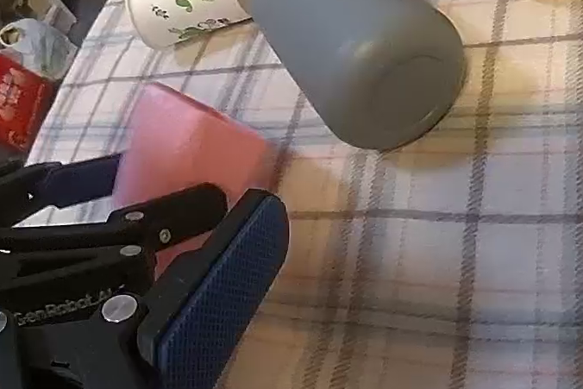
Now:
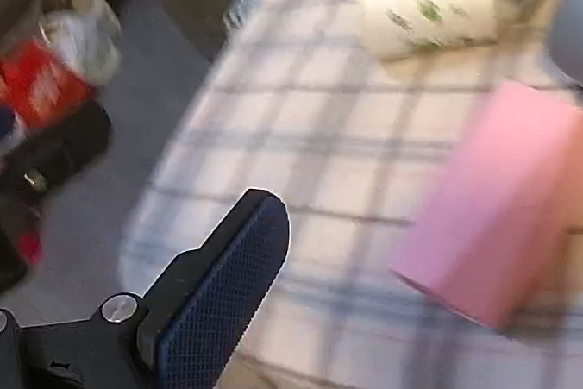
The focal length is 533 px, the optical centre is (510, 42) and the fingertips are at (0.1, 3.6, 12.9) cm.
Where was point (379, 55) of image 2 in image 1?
[165, 43]
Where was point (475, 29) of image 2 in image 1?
[225, 11]
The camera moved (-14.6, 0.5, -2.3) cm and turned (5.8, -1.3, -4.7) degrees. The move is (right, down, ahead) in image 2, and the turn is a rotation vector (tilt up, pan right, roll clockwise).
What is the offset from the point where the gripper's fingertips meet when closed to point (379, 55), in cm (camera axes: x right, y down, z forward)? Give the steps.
Same point in image 1: (165, 43)
Lens distortion: too large to triangulate
Depth ~ 32.6 cm
Right of the camera ~ -8.2 cm
Down from the camera ~ 0.8 cm
Offset = (right, down, depth) - fingertips = (-8.2, 0.8, 32.6) - (0.1, 3.6, 12.9) = (-8.3, -2.8, 19.7) cm
If I closed now, would that point be between the fingertips? no
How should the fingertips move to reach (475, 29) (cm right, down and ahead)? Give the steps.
Same point in image 1: (225, 11)
Lens distortion: too large to triangulate
Depth ~ 32.3 cm
Right of the camera = (x - centre x) * depth / focal length = (475 - 510) * 32.3 / 533 = -2.1 cm
Down from the camera = (y - centre y) * depth / focal length = (29 - 42) * 32.3 / 533 = -0.8 cm
Offset = (right, down, depth) - fingertips = (-2.1, -0.8, 32.3) - (0.1, 3.6, 12.9) = (-2.2, -4.4, 19.4) cm
If I closed now, would that point be between the fingertips? no
